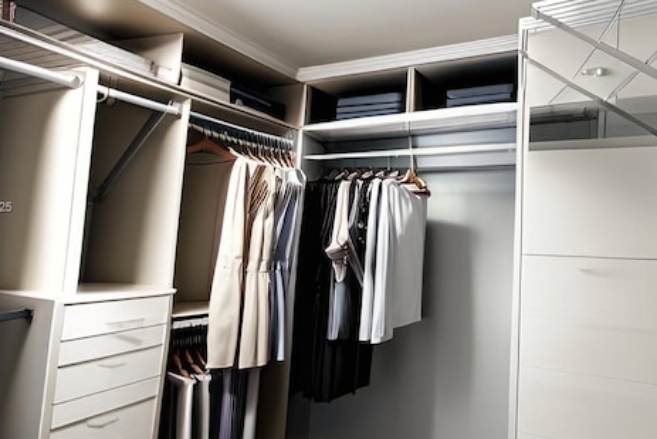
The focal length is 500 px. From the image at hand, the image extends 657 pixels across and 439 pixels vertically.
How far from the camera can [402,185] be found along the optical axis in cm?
252

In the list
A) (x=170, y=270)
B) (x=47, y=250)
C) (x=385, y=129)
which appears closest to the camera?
(x=47, y=250)

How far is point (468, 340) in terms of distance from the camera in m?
2.83

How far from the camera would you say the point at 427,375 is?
2.92 meters

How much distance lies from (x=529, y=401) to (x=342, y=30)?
5.57 ft

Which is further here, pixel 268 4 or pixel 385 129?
pixel 385 129

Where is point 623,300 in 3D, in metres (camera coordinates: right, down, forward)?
(0.93, 0.25, 1.66)

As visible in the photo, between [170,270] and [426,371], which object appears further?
[426,371]

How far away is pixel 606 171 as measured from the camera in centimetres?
168

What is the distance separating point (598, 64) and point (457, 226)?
56.1 inches

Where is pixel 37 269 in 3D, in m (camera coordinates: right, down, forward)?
(-1.03, 0.18, 1.70)

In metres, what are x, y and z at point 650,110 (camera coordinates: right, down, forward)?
(0.72, -0.25, 1.18)

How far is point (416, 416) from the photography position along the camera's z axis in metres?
2.93

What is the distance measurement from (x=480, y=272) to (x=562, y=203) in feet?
3.55

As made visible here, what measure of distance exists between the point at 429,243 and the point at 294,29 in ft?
4.64

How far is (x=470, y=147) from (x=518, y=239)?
67cm

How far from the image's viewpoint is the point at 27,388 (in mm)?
1584

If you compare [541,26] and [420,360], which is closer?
[541,26]

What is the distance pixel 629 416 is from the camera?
5.38ft

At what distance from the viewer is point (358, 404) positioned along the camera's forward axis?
3079mm

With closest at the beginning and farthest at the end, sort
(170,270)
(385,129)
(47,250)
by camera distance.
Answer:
1. (47,250)
2. (170,270)
3. (385,129)

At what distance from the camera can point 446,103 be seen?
2724 mm

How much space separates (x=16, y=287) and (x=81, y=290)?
0.72 ft
